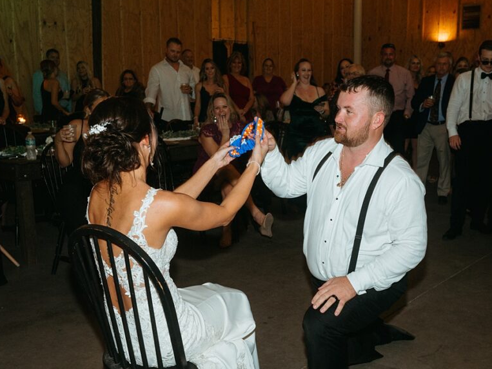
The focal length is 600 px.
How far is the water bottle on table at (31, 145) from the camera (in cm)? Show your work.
Edges: (31, 131), (31, 160)
Real span ≈ 20.6 cm
Apparent span = 160 − 131 = 29 px
Depth = focal length × real span / apparent span = 600 × 20.6 / 29 = 426.2 cm
